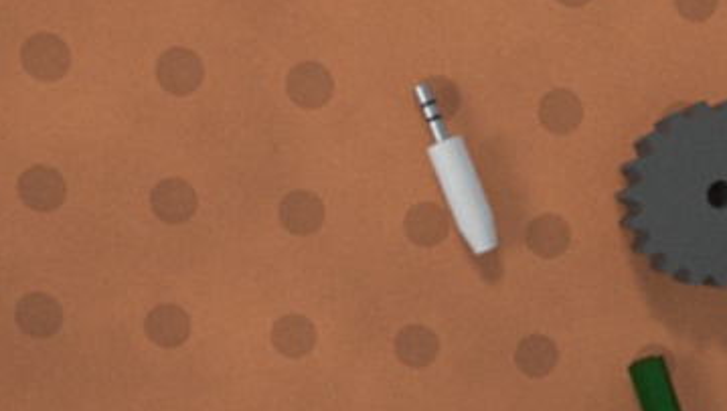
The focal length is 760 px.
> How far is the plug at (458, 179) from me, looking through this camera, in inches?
6.8 in
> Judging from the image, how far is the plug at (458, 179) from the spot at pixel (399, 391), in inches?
2.1 in
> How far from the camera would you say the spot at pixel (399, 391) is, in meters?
0.181 m
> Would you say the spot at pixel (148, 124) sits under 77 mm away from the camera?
No
